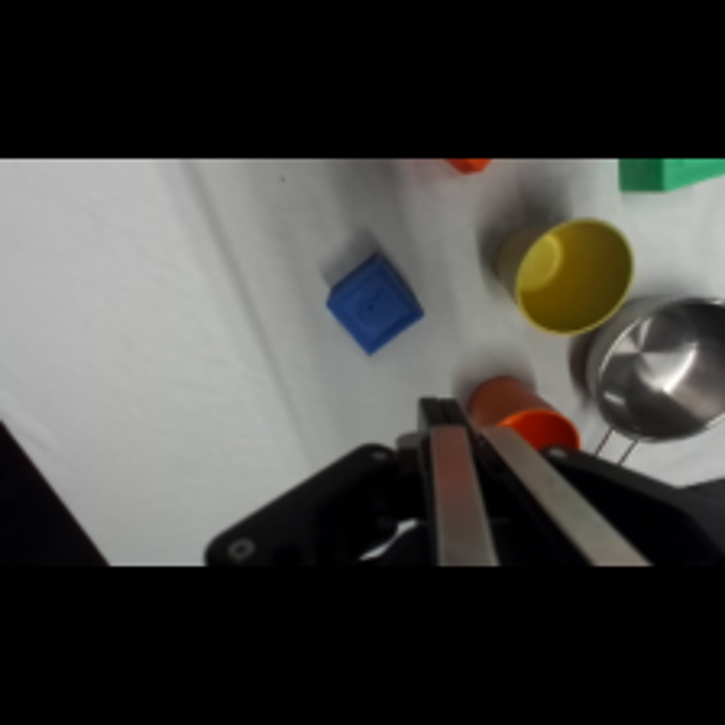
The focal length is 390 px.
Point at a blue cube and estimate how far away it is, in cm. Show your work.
Position in the image: (373, 302)
Endpoints: (352, 276), (396, 333)
Apparent size = sqrt((396 - 352)**2 + (333 - 276)**2) = 72 px
Physical size ~ 5.6 cm
Depth = focal length * physical size / apparent size = 390 * 5.6 / 72 = 30.3 cm
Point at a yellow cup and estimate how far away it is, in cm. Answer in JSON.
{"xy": [571, 276], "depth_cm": 32.6}
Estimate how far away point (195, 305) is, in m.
0.36
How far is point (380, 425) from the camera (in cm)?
40.6
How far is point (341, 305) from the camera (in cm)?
30.7
